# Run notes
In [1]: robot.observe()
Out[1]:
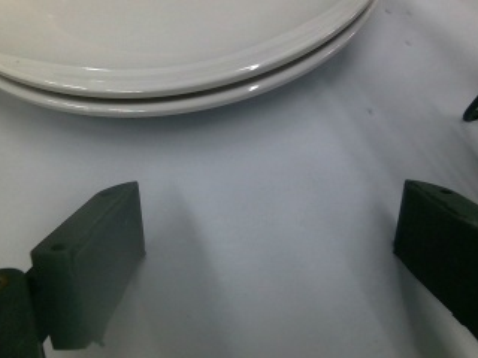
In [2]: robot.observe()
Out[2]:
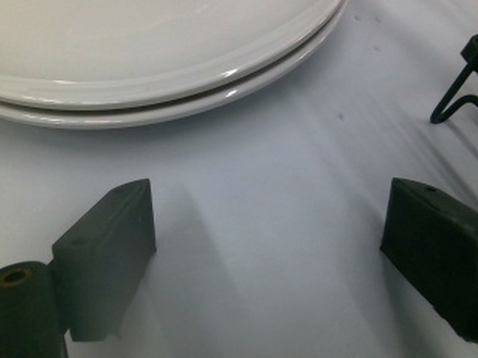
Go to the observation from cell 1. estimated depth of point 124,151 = 0.12 meters
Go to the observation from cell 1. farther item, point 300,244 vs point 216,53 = point 216,53
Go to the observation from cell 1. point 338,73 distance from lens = 0.14 meters
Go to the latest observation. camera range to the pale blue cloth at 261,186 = 0.12 meters
